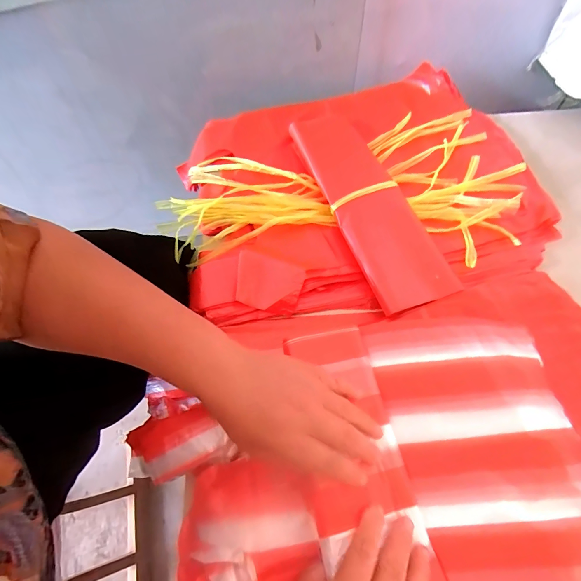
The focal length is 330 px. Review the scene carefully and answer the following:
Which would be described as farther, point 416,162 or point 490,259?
point 416,162

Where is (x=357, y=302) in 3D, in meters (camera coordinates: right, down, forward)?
(0.089, 0.016, 0.440)

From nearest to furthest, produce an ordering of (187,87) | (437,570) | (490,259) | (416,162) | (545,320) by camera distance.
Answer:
(437,570), (545,320), (490,259), (416,162), (187,87)

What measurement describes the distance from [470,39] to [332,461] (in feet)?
2.505

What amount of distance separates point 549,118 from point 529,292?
1.444 feet

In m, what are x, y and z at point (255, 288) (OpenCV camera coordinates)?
(-0.047, -0.003, 0.436)

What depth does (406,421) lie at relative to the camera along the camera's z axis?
0.335m

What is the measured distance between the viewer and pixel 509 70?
66.2cm

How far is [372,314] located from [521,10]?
2.030 ft

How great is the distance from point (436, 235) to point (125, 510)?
83.7 centimetres

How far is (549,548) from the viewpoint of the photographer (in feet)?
0.895

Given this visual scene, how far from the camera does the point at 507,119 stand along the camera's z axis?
2.037ft

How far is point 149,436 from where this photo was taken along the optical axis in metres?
0.358

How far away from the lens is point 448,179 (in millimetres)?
499

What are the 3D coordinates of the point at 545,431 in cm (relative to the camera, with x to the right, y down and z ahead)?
(24.6, 13.6, 31.6)

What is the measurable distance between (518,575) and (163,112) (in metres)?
1.009

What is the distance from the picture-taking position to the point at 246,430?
272mm

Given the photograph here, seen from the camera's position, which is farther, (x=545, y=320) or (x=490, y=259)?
(x=490, y=259)

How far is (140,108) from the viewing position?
79.1 centimetres

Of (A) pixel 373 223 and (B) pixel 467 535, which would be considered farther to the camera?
(A) pixel 373 223

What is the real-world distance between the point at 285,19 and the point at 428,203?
19.40 inches

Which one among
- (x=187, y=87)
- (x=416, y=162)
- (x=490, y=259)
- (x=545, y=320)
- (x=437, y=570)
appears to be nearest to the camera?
(x=437, y=570)

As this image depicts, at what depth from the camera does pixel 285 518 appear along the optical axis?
30.4 centimetres
